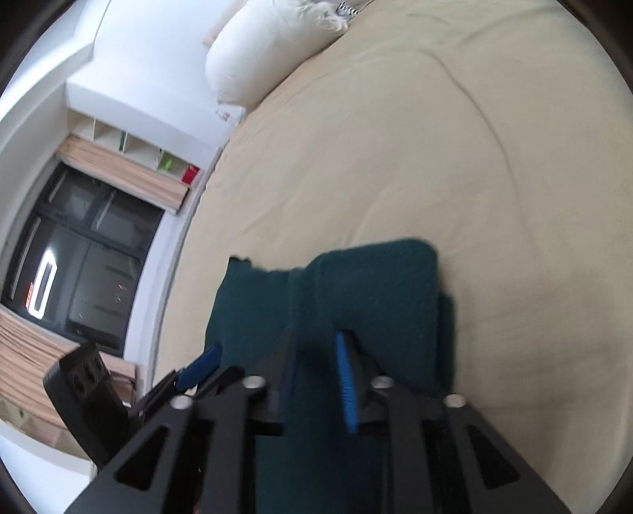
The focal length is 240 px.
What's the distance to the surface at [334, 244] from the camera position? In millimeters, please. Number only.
191
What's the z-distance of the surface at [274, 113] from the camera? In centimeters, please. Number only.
56.7
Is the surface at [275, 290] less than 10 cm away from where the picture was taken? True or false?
False.
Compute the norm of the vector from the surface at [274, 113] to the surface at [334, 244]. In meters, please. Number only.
0.582
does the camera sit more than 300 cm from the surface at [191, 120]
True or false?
False.
